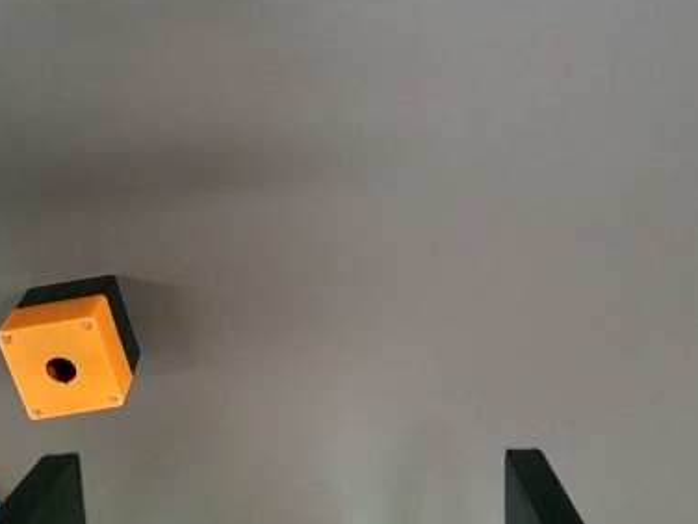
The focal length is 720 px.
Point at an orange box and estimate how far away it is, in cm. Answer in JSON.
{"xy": [67, 340], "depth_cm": 50.2}
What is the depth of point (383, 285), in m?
0.569
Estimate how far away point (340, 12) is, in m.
0.488
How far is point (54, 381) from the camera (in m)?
0.514
